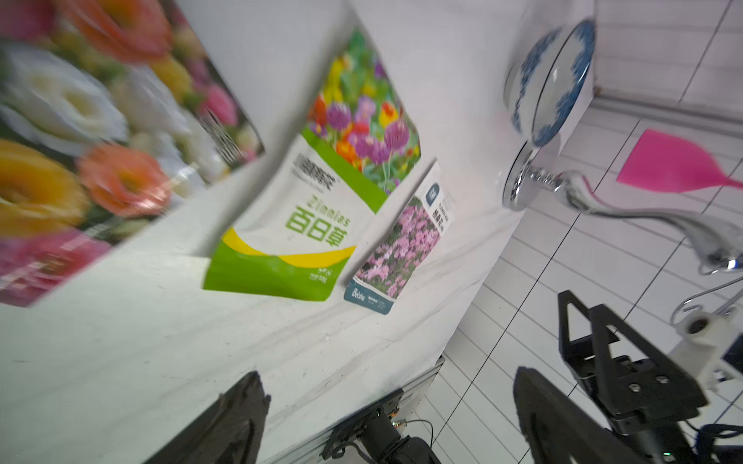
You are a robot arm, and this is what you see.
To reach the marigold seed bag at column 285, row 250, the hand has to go left.
